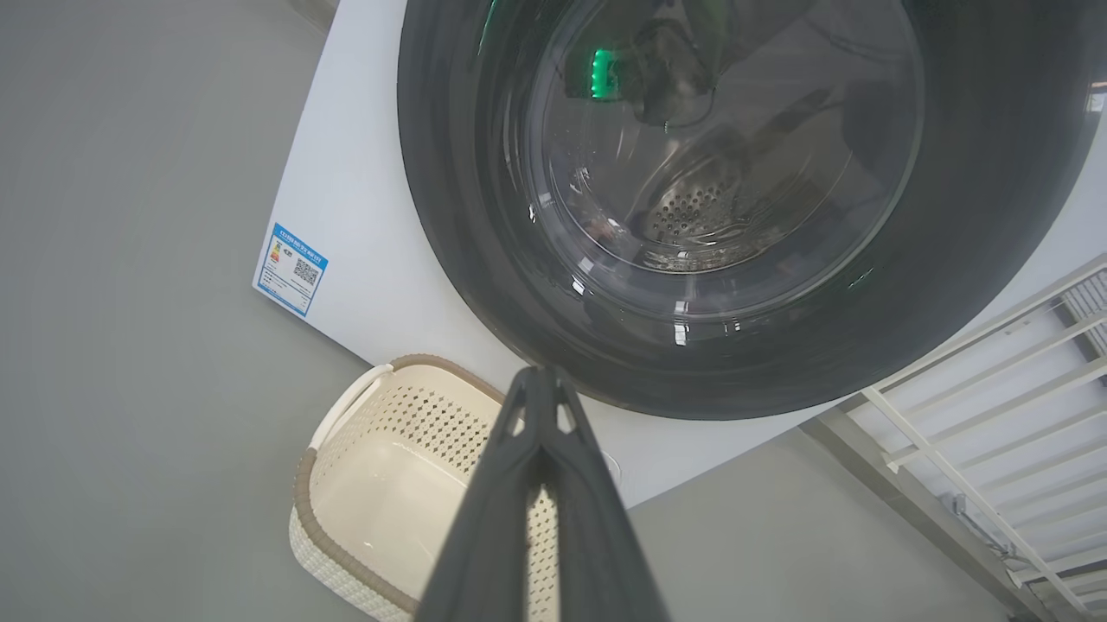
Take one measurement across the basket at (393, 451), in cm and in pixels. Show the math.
Physical size ≈ 23.5 cm
Edges: (335, 591), (433, 356)
Size in the image = √((433 − 335)² + (591 − 356)²) = 255 px
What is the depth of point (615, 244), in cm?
43.5
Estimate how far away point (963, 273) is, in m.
0.315
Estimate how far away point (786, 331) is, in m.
0.394
